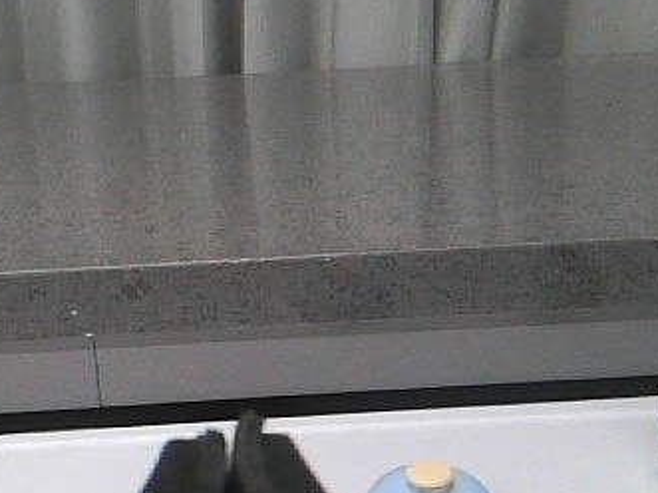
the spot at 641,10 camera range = 119.1 centimetres
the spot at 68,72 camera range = 110.7 centimetres
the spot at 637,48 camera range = 120.4 centimetres
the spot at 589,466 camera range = 49.9 centimetres
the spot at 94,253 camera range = 52.5 centimetres
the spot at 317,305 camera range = 51.9 centimetres
